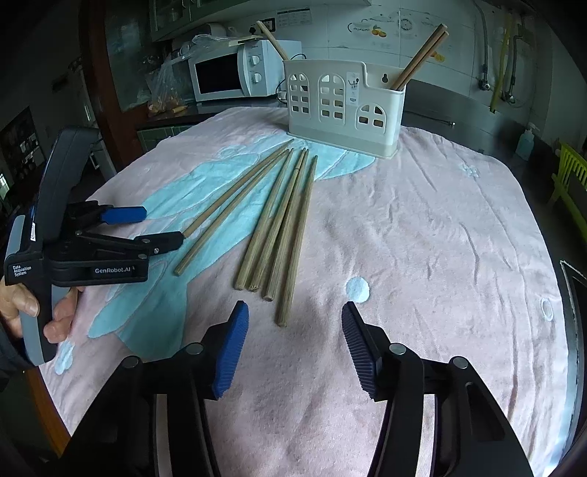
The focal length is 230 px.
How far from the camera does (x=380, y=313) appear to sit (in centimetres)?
14.6

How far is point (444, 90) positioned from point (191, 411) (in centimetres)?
112.2

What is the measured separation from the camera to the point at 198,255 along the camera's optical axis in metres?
0.19

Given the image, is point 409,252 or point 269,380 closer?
point 269,380

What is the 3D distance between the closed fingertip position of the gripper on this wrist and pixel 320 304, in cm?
3.1

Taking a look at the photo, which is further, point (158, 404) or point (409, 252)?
point (409, 252)

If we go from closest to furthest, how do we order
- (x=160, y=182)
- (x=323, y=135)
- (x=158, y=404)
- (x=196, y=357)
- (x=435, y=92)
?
(x=196, y=357) < (x=158, y=404) < (x=160, y=182) < (x=323, y=135) < (x=435, y=92)

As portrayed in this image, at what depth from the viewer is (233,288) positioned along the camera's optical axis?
0.17 metres

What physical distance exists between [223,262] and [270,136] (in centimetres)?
28.4

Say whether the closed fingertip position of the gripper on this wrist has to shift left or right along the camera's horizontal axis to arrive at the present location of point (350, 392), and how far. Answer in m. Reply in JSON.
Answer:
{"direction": "right", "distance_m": 0.033}

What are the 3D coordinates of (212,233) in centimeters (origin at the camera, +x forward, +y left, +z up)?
(20.8, 7.8, 1.5)

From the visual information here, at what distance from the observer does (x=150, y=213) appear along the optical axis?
0.24 metres

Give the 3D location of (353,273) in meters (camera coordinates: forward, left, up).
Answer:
(0.170, -0.047, -0.018)

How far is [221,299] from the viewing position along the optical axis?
161 mm

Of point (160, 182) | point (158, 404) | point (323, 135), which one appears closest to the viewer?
point (158, 404)

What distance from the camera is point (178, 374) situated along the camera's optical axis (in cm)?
6.1

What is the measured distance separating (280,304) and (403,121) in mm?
633

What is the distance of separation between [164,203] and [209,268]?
141mm

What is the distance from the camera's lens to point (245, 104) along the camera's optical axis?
694 millimetres

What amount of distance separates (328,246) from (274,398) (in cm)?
12.6

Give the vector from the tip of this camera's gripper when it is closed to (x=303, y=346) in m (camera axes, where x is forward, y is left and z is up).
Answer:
(0.005, -0.006, -0.025)

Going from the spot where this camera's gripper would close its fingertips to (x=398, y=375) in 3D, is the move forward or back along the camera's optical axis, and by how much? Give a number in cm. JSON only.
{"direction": "back", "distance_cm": 6.9}

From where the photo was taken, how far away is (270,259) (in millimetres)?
184

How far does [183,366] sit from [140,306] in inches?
5.21

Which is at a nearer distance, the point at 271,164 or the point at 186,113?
the point at 271,164

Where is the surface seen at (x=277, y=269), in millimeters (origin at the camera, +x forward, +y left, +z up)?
(174, 12, -16)

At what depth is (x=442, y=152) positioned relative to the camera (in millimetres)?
327
